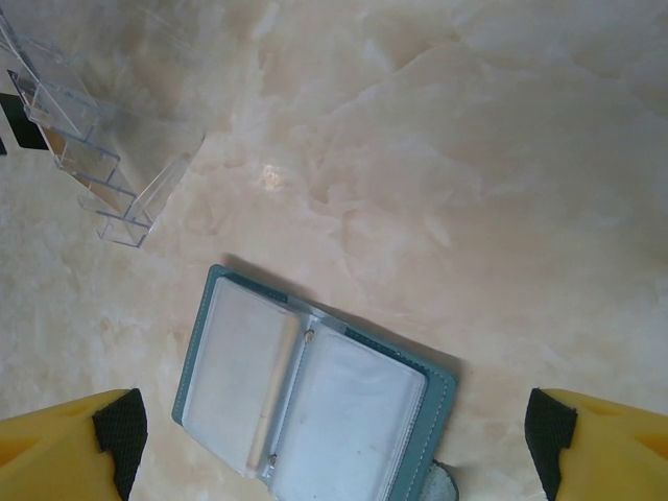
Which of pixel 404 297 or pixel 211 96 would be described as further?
pixel 211 96

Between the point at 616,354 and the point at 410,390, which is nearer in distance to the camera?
the point at 616,354

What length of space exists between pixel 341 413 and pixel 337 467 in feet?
0.082

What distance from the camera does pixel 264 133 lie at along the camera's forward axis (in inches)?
9.72

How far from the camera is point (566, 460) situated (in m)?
0.079

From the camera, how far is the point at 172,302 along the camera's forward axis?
285mm

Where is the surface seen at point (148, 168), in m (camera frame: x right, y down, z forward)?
(-0.141, -0.066, 0.311)

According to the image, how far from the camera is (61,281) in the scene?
1.236 feet

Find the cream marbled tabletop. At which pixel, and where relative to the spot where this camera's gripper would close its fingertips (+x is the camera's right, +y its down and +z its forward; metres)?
[470, 157], offset (0.059, -0.078, 0.085)

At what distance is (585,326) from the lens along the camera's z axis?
0.496 ft

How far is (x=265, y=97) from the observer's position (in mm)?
249

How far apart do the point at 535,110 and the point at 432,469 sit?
0.156 metres

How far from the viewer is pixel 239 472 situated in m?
0.221

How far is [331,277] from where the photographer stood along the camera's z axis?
0.214 metres

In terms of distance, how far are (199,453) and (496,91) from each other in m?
0.265

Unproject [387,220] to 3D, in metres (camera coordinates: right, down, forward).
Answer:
(0.026, -0.017, 0.198)

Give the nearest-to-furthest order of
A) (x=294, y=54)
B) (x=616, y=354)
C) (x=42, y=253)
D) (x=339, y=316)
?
(x=616, y=354)
(x=339, y=316)
(x=294, y=54)
(x=42, y=253)

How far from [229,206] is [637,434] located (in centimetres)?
23.3
